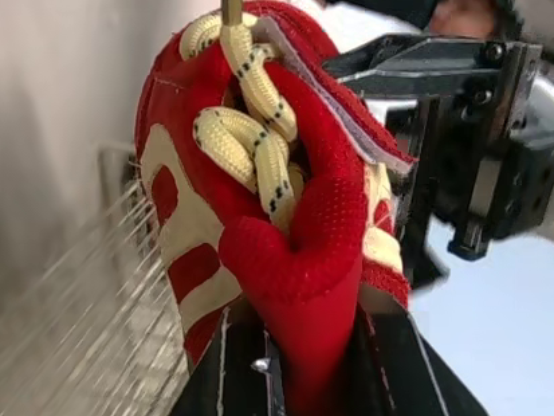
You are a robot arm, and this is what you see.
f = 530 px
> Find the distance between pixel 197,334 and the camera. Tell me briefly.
Approximately 9.5 cm.
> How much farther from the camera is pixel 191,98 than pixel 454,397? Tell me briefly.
Roughly 3.7 cm.
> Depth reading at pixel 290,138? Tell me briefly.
Approximately 9.1 cm.
